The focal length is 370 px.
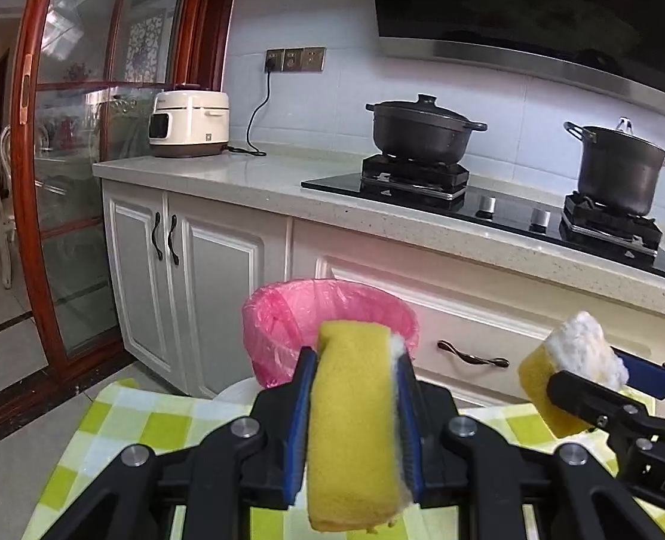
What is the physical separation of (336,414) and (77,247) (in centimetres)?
141.7

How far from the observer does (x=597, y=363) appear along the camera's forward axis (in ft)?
0.509

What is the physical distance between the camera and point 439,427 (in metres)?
0.079

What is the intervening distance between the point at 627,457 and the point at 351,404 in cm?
10.7

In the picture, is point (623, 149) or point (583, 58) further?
point (583, 58)

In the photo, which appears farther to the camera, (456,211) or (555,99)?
(555,99)

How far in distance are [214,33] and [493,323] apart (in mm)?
1484

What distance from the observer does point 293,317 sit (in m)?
0.615

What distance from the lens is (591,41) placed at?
618mm

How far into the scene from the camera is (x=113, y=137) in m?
1.153

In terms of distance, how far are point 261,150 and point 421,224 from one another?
0.969 m

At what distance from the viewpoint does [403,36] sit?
879 mm

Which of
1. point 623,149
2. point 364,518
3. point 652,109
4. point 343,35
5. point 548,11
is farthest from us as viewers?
point 343,35

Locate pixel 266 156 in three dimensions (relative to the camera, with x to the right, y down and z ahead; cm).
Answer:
(-22.9, -38.7, 120.5)

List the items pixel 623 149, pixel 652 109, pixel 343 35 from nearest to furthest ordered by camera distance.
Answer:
pixel 623 149, pixel 652 109, pixel 343 35

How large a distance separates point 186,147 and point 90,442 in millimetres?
971

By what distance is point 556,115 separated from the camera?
0.849 metres

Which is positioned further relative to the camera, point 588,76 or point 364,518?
point 588,76

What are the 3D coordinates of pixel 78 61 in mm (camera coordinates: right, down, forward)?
(-888, -709, 890)

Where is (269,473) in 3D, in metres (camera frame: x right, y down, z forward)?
(-0.014, 0.042, 0.068)

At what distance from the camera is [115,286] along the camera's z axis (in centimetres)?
111.9

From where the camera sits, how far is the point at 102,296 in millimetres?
1290

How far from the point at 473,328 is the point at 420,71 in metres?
0.830
